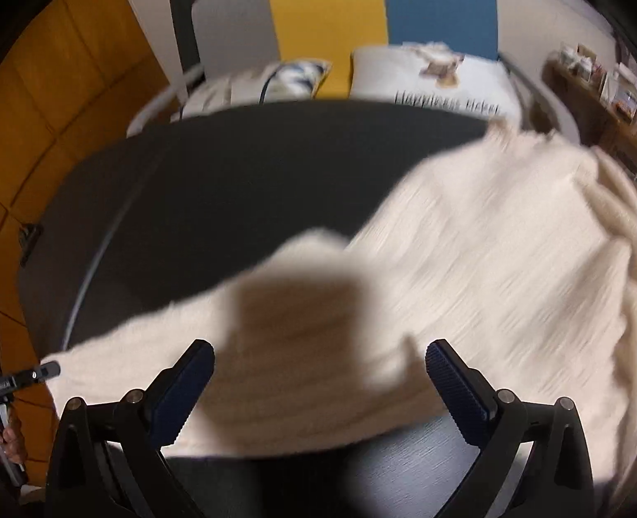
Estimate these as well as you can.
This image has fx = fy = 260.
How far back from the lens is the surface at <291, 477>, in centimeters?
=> About 11.3 cm from the camera.
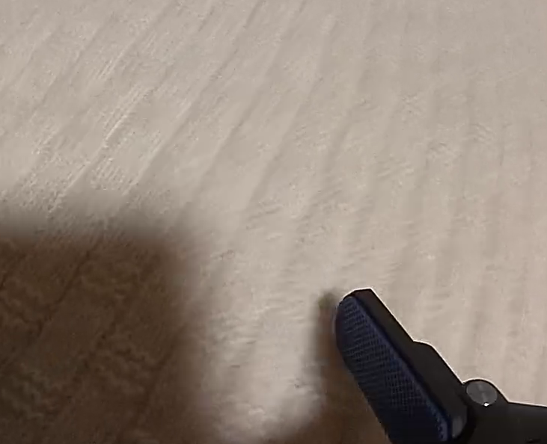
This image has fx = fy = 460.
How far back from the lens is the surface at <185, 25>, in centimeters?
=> About 17.5 cm from the camera.
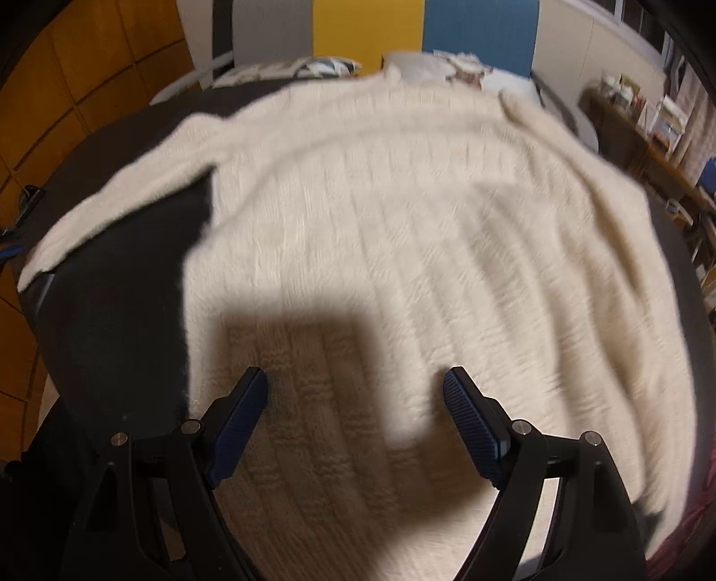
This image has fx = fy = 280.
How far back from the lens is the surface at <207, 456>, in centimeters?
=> About 6.4 cm from the camera.
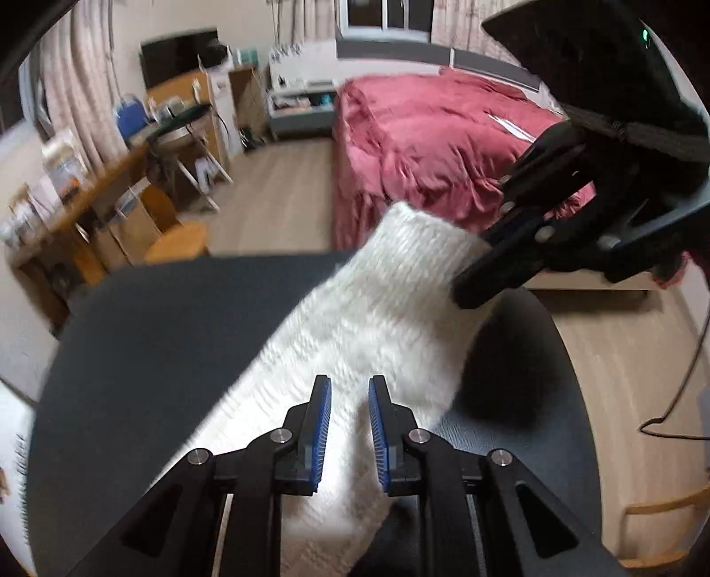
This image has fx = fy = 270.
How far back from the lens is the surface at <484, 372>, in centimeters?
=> About 16.6 cm from the camera.
